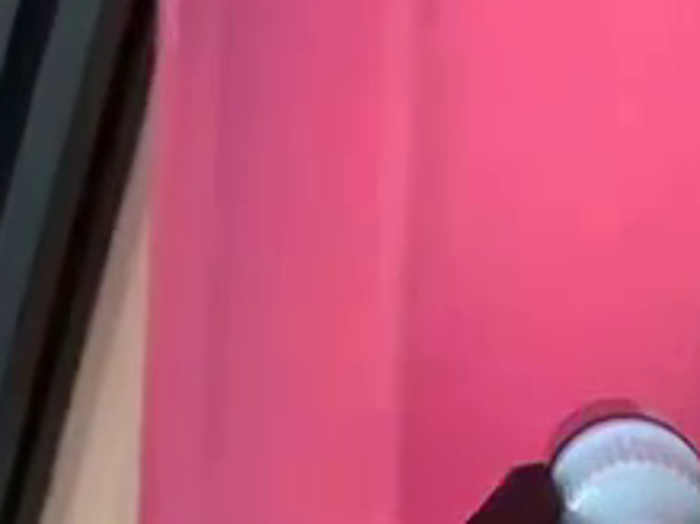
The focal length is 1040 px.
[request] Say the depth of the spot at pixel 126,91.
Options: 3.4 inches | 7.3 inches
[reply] 7.3 inches
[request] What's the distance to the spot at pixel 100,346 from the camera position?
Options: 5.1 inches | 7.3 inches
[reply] 7.3 inches
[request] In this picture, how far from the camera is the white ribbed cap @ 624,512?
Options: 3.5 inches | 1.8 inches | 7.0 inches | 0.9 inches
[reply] 3.5 inches
